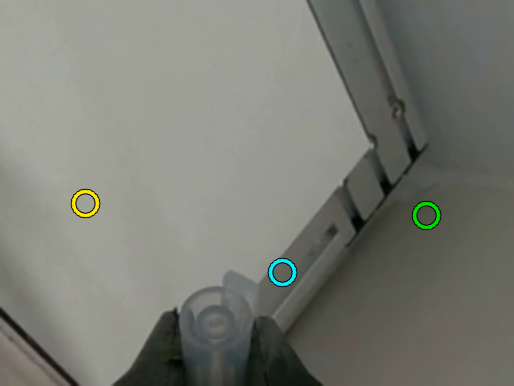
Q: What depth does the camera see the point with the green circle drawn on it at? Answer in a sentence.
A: It's about 43.8 centimetres away.
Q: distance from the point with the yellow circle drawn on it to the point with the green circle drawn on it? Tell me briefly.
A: About 24.6 centimetres.
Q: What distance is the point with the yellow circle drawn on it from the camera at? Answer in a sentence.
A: It's 25.9 centimetres away.
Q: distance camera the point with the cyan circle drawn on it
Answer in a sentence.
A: Its depth is about 34.7 centimetres.
